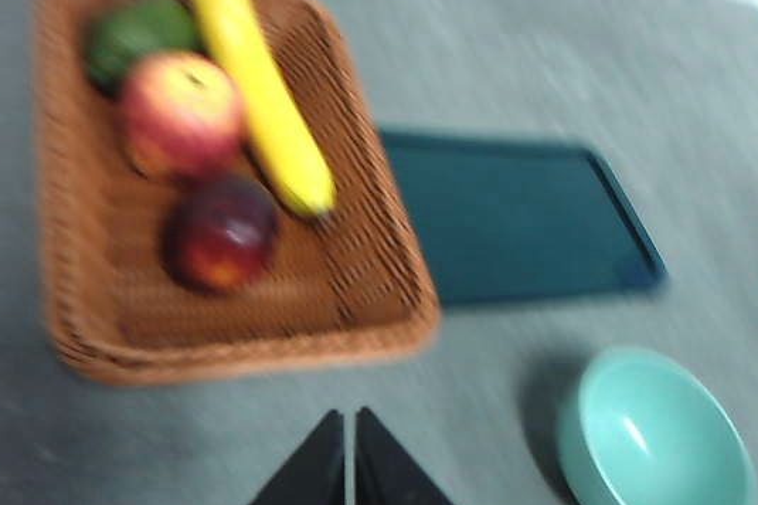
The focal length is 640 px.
Prompt: Measured side to side, is the plum larger than 0.04 metres? Yes or no?
Response: Yes.

Prompt: I want the one farther from the camera, the plum or the basket. Reply in plain English.
Response: Farther: the plum

Prompt: What depth does the camera see the banana at (m)? A rough figure will do. Reply in plain English.
Response: I'd say 0.41 metres.

